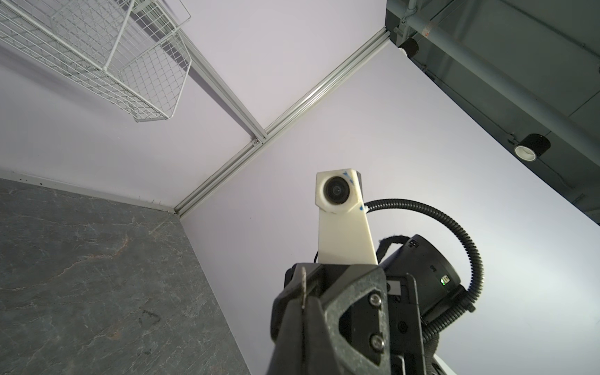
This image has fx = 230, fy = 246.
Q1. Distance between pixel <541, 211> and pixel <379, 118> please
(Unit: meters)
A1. 0.488 meters

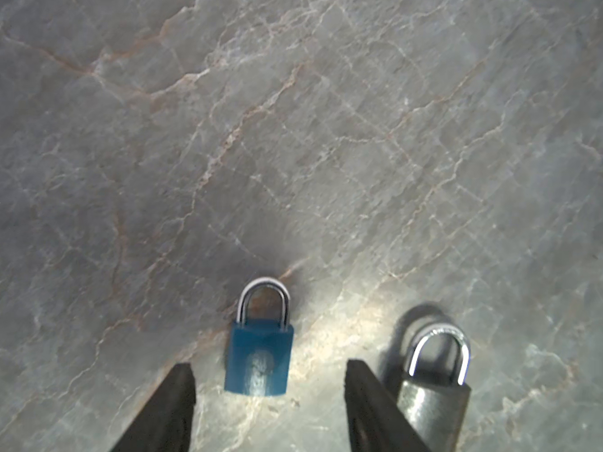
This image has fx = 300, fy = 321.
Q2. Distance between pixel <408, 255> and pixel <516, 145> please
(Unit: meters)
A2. 0.062 meters

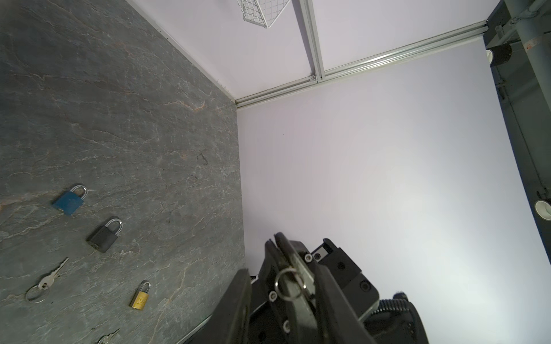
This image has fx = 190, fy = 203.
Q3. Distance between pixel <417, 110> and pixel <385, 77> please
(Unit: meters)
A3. 0.169 meters

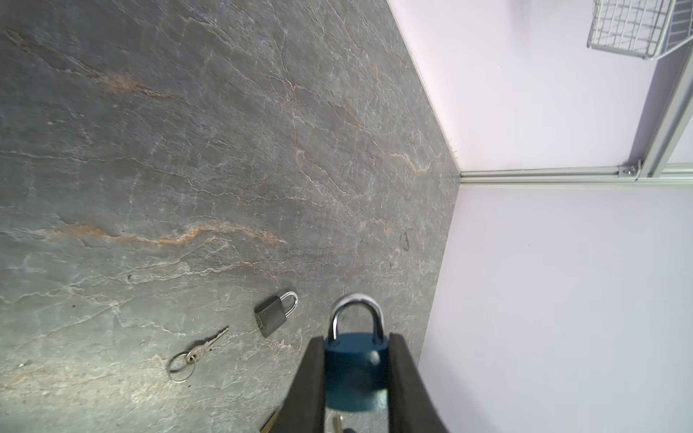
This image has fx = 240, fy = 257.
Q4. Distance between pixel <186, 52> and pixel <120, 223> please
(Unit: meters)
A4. 0.138 meters

